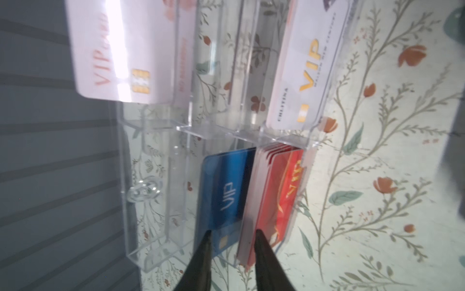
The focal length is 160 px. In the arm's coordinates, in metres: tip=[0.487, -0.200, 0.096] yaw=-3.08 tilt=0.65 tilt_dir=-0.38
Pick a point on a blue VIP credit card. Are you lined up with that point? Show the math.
Blue VIP credit card: pixel (226, 168)
Spot straight below the gripper: (248, 220)
Gap right in the picture ≈ -0.014 m
Gap up in the picture ≈ 0.034 m
Picture right, in the arm's axes = (cos(yaw), sin(yaw)) = (cos(-3.08), sin(-3.08)) = (-0.998, -0.062)
Picture up, in the arm's axes = (-sin(yaw), cos(yaw)) = (0.062, -0.998)
Move = gap right × picture right + gap up × picture up = -0.014 × (-0.998, -0.062) + 0.034 × (0.062, -0.998) = (0.016, -0.033) m
Target = tip + move = (0.487, -0.200) + (0.016, -0.033) = (0.503, -0.233) m
Distance to move = √(0.016² + (-0.033)²) = 0.037 m
Lined up (within 0.02 m)? 0.037 ≥ 0.02, so no
